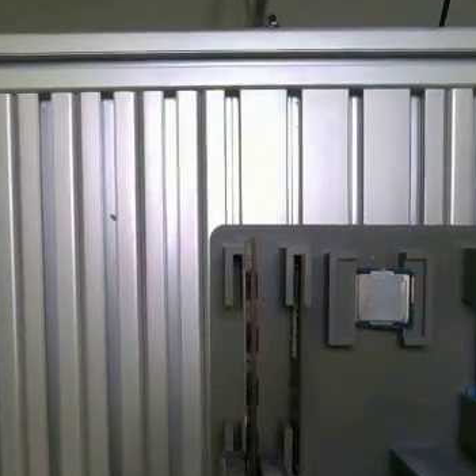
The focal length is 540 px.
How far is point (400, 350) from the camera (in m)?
0.34
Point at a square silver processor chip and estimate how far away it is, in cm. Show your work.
Location: (381, 300)
Edge pixels: (355, 299), (411, 299)
Size in the image = 411 - 355 = 56 px
True size ≈ 3.3 cm
Distance from the camera = focal length × true size / size in the image = 540 × 3.3 / 56 = 31.8 cm
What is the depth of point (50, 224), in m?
0.34
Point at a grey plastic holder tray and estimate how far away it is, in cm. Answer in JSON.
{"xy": [381, 391], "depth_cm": 34.2}
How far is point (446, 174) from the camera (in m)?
0.34
